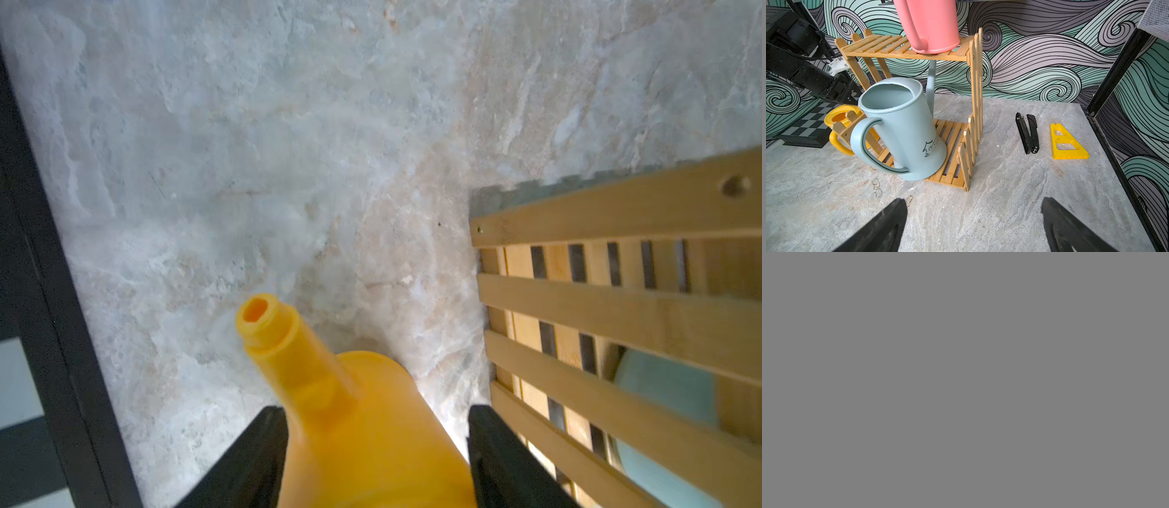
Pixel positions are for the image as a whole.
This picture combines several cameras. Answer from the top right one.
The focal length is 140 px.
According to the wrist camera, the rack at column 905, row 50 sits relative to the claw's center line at 8.5 cm up.
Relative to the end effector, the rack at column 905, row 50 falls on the left.
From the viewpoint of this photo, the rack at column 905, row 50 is 28.3 cm away.
